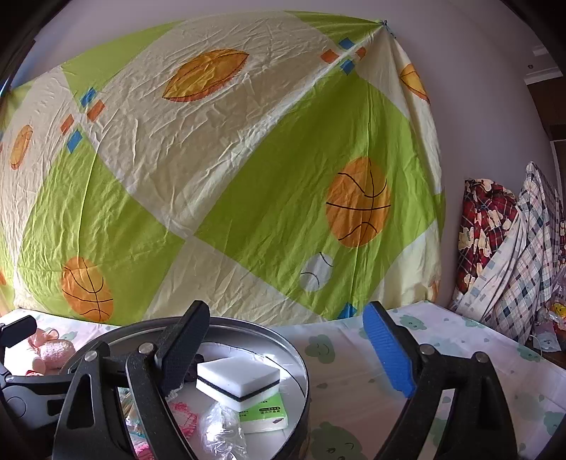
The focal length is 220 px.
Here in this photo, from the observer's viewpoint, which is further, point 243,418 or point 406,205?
point 406,205

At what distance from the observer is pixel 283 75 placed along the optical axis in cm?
30.8

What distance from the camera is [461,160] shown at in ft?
1.436

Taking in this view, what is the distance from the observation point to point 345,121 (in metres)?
0.353

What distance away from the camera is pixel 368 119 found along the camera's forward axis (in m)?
0.356

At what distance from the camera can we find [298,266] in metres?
0.376

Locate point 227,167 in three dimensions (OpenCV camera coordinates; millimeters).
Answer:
(-89, -117, 312)

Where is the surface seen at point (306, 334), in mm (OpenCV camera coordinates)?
(35, 155, 346)

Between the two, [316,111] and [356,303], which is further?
[356,303]

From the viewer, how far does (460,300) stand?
0.430 m

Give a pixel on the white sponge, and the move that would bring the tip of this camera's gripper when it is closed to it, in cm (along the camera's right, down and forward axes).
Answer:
(238, 380), offset (-3.7, 7.0, 1.4)

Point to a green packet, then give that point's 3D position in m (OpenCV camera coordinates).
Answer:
(269, 412), at (-0.015, 0.149, 0.150)

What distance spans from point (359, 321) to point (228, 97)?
0.464 metres

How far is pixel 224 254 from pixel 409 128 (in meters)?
0.446

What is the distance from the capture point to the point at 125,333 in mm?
222

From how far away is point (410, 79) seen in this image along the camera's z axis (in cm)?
35.0

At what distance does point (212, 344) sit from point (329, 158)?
0.363 m

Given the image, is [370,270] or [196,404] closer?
[196,404]

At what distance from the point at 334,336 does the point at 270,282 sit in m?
0.147
